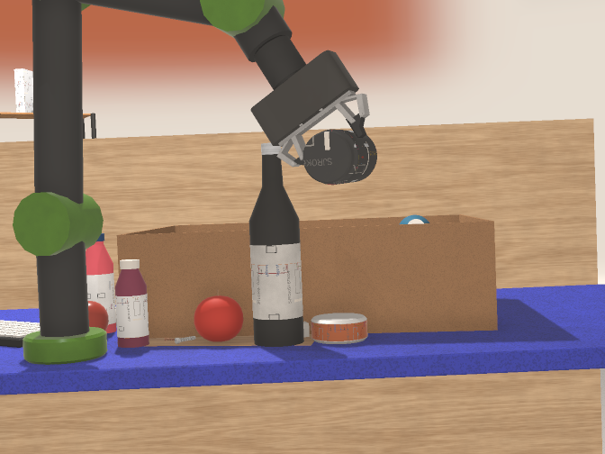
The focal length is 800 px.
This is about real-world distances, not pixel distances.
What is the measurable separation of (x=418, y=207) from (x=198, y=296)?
77.5 cm

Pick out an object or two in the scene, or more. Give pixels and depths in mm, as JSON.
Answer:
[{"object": "bottle", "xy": [275, 259], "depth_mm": 1179}, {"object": "can", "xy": [338, 328], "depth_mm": 1182}, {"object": "jar", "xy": [339, 157], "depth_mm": 1005}]

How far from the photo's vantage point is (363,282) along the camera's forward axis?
127.3 centimetres

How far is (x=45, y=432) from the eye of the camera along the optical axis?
1892 millimetres

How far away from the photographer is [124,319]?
1219mm

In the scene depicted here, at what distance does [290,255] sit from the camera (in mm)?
1186

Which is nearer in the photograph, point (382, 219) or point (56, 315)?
point (56, 315)

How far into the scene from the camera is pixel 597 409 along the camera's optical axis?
76.57 inches

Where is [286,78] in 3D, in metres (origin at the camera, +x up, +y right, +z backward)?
(0.194, -0.021, -1.054)

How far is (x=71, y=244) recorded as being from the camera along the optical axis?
1134 mm

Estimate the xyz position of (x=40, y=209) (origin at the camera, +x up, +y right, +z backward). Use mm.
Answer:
(25, -366, -1116)

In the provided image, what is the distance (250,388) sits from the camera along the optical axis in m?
1.909

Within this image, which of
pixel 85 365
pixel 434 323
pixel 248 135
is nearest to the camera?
pixel 85 365

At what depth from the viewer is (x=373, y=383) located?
1.920 meters

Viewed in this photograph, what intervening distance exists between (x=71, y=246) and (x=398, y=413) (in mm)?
1051

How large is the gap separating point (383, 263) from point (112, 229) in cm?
84.1

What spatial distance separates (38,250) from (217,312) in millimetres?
276

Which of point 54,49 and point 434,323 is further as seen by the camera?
point 434,323
